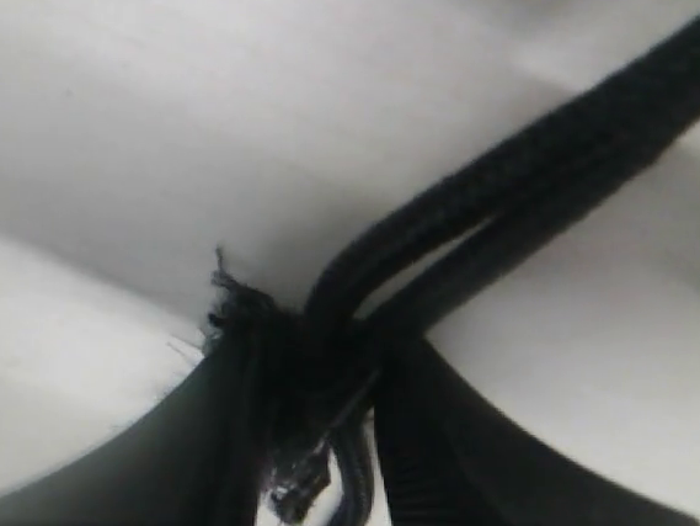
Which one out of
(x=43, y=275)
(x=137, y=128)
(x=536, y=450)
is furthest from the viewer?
(x=43, y=275)

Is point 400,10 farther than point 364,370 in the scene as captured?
No

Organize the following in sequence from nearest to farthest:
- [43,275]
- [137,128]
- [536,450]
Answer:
[536,450]
[137,128]
[43,275]

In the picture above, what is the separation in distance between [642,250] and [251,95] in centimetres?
7.0

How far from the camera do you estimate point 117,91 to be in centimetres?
9.5

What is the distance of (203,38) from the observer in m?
0.090

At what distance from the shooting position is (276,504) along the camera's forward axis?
134mm

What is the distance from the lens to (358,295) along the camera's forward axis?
4.34 inches

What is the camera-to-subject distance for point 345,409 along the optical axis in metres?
0.116

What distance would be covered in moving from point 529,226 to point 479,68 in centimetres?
2.8

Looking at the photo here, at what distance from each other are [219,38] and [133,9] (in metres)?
0.013

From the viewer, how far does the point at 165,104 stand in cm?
9.6

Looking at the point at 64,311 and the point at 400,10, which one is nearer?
the point at 400,10

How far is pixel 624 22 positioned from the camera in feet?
0.277

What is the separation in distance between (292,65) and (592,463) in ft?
0.342

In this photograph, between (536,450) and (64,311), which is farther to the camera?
(64,311)

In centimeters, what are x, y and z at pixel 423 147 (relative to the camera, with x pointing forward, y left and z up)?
(9.7, -1.2, 1.9)

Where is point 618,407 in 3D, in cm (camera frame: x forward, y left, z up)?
(12.5, -5.3, -2.9)

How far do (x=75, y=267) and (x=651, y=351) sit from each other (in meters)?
0.110

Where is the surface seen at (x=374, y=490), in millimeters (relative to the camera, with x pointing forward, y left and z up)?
(141, -5, -51)

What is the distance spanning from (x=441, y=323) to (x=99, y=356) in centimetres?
7.2

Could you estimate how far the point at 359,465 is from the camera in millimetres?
129

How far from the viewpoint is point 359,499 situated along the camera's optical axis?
13.7 cm
